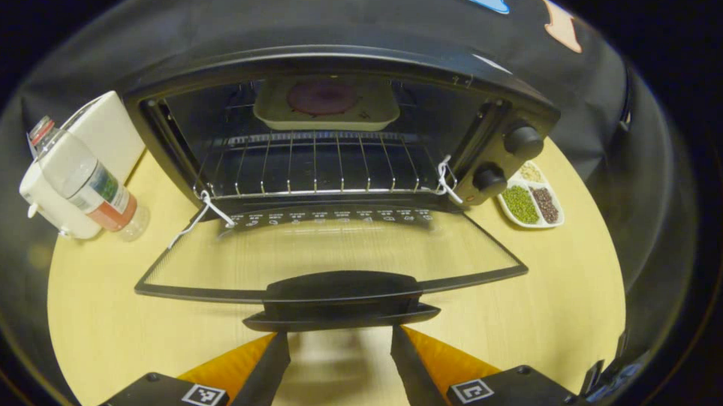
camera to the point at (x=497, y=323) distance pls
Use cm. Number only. 20.6
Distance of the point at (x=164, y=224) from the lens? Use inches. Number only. 8.9
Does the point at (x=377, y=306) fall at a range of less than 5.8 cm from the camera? No
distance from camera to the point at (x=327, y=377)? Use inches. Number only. 6.3
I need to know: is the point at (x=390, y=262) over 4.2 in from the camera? Yes
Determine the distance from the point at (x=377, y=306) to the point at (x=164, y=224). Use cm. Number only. 28.2
